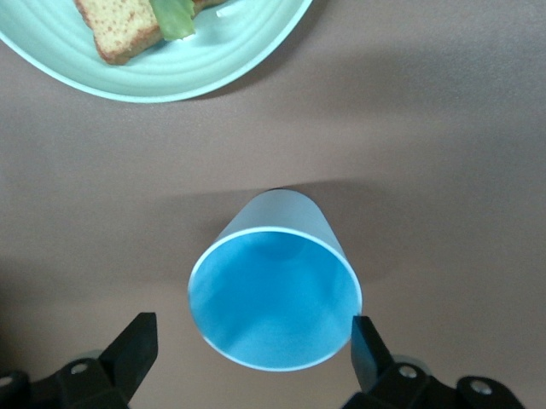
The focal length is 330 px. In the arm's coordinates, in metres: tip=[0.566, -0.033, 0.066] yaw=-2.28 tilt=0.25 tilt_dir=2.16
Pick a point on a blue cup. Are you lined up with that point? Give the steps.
Blue cup: at (275, 288)
Where the gripper would land: (262, 293)
Offset right in the picture ≈ 0.006 m
Offset up in the picture ≈ -0.004 m
Picture right, in the arm's axes = (cos(yaw), sin(yaw)) = (cos(-2.28), sin(-2.28)) = (-0.651, -0.759)
Picture up, in the arm's axes = (-sin(yaw), cos(yaw)) = (0.759, -0.651)
Move = offset right × picture right + offset up × picture up = 0.006 × (-0.651, -0.759) + (-0.004) × (0.759, -0.651) = (-0.007, -0.002) m
Goal = tip + move = (0.566, -0.033) + (-0.007, -0.002) = (0.559, -0.035) m
Distance to move = √((-0.007)² + (-0.002)²) = 0.007 m
Lined up (within 0.02 m)? 0.007 < 0.02, so yes
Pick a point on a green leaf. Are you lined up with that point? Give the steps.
Green leaf: at (176, 15)
Where the gripper would land: (262, 293)
Offset right in the picture ≈ -0.034 m
Offset up in the picture ≈ 0.147 m
Picture right, in the arm's axes = (cos(yaw), sin(yaw)) = (cos(-2.28), sin(-2.28)) = (-0.651, -0.759)
Picture up, in the arm's axes = (-sin(yaw), cos(yaw)) = (0.759, -0.651)
Move = offset right × picture right + offset up × picture up = -0.034 × (-0.651, -0.759) + 0.147 × (0.759, -0.651) = (0.134, -0.070) m
Goal = tip + move = (0.566, -0.033) + (0.134, -0.070) = (0.700, -0.103) m
Distance to move = √(0.134² + (-0.070)²) = 0.151 m
Lined up (within 0.02 m)? 0.151 ≥ 0.02, so no
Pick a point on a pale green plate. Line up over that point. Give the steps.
Pale green plate: at (163, 76)
Where the gripper would land: (262, 293)
Offset right in the picture ≈ -0.053 m
Offset up in the picture ≈ 0.123 m
Picture right, in the arm's axes = (cos(yaw), sin(yaw)) = (cos(-2.28), sin(-2.28)) = (-0.651, -0.759)
Picture up, in the arm's axes = (-sin(yaw), cos(yaw)) = (0.759, -0.651)
Move = offset right × picture right + offset up × picture up = -0.053 × (-0.651, -0.759) + 0.123 × (0.759, -0.651) = (0.128, -0.040) m
Goal = tip + move = (0.566, -0.033) + (0.128, -0.040) = (0.694, -0.073) m
Distance to move = √(0.128² + (-0.040)²) = 0.134 m
Lined up before moving (within 0.02 m)? 0.134 ≥ 0.02, so no
